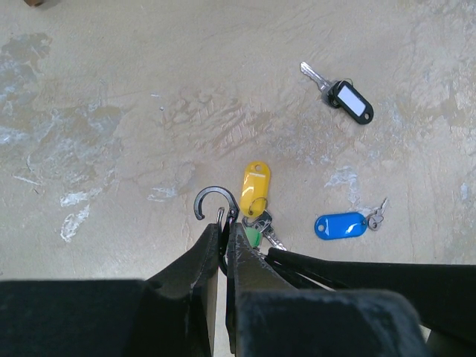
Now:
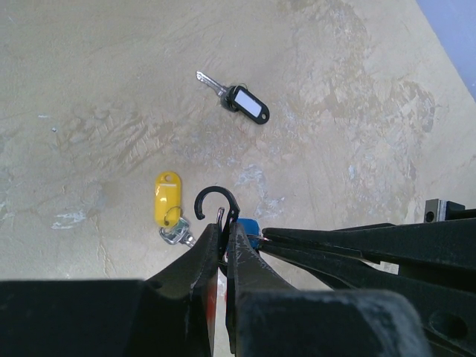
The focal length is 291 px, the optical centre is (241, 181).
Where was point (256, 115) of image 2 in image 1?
[358, 114]
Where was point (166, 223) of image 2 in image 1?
[251, 213]
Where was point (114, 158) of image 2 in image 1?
[210, 141]
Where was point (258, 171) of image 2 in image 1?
[352, 174]
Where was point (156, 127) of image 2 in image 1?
[253, 116]
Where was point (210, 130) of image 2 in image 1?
[307, 125]
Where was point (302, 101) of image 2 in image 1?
[413, 104]
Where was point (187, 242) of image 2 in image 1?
[268, 236]
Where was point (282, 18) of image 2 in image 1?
[402, 11]
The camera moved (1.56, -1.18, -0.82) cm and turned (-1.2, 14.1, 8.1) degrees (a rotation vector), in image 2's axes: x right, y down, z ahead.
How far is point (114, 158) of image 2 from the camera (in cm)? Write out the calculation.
Match in image 1: (210, 141)
Lens distortion: small
Corrected for the turn = (210, 141) rotated by (1.2, -14.1, -8.1) degrees = (128, 142)
Shift in y = 142 - 158 = -16 px
Pixels from centre = 142 - 181 = -39 px
Depth = (focal length · move down - pixels from centre · move ahead) / shift = (291 · (-1.18) - (-39) · (-0.82)) / (-16) = (-343.38 - 31.98) / (-16) = -375.36 / (-16) = 23.5 cm
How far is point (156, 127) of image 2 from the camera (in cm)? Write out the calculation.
Match in image 1: (253, 116)
Lens distortion: small
Corrected for the turn = (253, 116) rotated by (1.2, -14.1, -8.1) degrees = (171, 112)
Shift in x = 171 - 156 = 15 px
Pixels from centre = 171 - 241 = -70 px
Depth = (focal length · move right - pixels from centre · move ahead) / shift = (291 · 1.56 - (-70) · (-0.82)) / 15 = (453.96 - 57.4) / 15 = 396.56 / 15 = 26.4 cm
